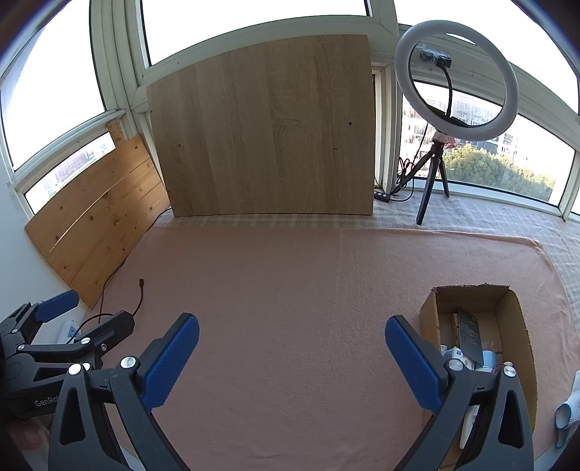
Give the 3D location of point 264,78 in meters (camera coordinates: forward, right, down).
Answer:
(0.359, -0.055, -0.358)

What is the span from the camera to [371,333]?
296mm

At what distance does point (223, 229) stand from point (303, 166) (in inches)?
9.49

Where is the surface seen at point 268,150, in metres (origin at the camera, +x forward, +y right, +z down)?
(0.454, -0.049, -0.219)

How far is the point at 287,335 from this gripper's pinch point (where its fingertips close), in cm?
20.6

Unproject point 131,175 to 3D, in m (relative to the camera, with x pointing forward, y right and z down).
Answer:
(0.505, -0.468, -0.223)

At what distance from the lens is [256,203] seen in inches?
21.04

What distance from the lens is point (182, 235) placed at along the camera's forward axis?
533mm

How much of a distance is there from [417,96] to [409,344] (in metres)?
0.475

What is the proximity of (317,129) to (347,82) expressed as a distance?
0.400 feet

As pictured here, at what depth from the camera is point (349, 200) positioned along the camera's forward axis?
48.2 cm

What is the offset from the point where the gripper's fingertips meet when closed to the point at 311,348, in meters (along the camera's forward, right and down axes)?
(0.166, 0.028, 0.101)

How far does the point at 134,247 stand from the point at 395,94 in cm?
78.0

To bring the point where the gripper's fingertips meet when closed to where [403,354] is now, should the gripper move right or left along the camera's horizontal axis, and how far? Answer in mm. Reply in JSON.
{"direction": "right", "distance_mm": 48}

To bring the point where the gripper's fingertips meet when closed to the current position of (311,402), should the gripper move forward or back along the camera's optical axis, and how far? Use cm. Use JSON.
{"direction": "forward", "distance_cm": 11.0}

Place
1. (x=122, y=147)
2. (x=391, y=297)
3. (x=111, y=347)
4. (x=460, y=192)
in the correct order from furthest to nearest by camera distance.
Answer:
(x=460, y=192)
(x=122, y=147)
(x=391, y=297)
(x=111, y=347)

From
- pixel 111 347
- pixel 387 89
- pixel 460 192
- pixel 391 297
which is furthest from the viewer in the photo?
pixel 460 192

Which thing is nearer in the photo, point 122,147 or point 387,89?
point 387,89

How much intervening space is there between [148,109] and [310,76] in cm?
48.2

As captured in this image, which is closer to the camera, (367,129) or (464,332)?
(464,332)

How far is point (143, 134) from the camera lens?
51.4 centimetres

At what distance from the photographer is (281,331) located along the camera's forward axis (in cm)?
32.1

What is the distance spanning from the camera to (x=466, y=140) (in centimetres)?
30.2

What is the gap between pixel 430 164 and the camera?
408mm

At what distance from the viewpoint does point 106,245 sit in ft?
1.437

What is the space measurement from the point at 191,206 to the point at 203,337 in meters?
0.393

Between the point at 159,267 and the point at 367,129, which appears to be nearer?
the point at 367,129
